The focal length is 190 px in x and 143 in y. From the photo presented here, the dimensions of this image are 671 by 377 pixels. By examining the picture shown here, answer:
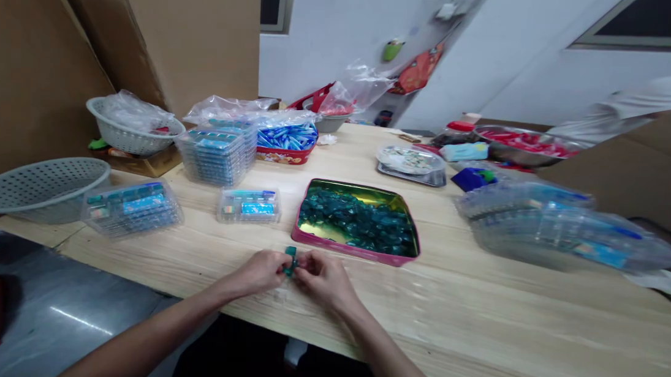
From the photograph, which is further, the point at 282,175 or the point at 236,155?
the point at 282,175

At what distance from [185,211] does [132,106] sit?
0.373 meters

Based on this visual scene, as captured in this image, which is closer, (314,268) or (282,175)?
(314,268)

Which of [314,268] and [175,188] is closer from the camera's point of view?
[314,268]

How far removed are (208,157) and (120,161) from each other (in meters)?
0.319

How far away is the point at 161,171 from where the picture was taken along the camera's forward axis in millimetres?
456

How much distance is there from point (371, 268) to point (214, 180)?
1.540ft

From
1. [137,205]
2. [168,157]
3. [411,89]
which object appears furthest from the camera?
[411,89]

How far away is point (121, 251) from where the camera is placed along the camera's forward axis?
25.8cm

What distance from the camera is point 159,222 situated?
302 millimetres

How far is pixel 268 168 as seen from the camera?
2.086 ft

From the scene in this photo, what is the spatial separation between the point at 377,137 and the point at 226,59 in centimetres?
82.8

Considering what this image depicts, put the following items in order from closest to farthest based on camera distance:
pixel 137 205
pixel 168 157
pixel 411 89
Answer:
1. pixel 137 205
2. pixel 168 157
3. pixel 411 89

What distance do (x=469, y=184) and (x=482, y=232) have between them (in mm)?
267

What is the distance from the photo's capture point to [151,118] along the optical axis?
39.0 centimetres

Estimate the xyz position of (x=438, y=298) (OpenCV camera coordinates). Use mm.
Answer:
(173, 266, 443)

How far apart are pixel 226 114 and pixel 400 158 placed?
72.6cm

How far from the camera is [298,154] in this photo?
2.187 ft

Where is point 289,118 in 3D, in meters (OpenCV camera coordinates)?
(-0.178, -0.376, 0.771)

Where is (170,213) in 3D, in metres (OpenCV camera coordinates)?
(-0.329, 0.069, 0.307)

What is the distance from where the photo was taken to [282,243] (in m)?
0.409

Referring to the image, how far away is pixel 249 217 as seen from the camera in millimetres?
408

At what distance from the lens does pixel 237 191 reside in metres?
0.433
